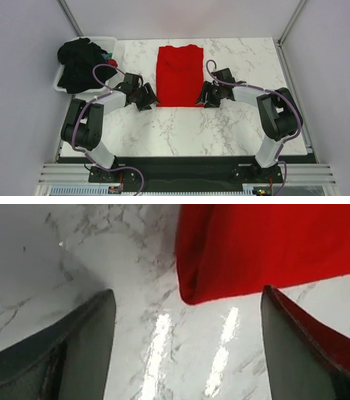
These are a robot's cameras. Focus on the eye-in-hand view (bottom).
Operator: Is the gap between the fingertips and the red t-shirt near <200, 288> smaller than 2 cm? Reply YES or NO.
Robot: YES
